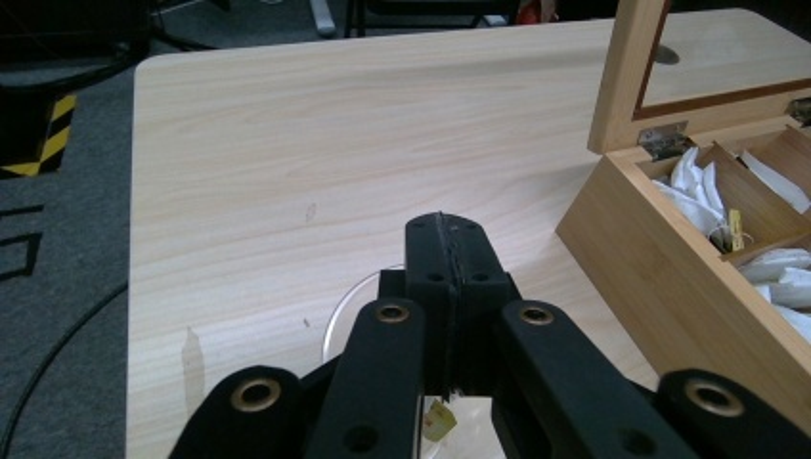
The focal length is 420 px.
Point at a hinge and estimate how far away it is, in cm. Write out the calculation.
Position in the image: (662, 140)
Edge pixels: (662, 127), (668, 157)
Size in pixels = sqrt((668 - 662)**2 + (157 - 127)**2) = 31 px
True size ~ 1.9 cm
Distance = focal length * true size / size in pixels = 420 * 1.9 / 31 = 25.7 cm
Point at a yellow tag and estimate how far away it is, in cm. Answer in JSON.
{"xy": [735, 226], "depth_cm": 23.5}
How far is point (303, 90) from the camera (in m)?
0.373
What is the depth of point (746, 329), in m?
0.187
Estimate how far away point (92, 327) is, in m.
0.868
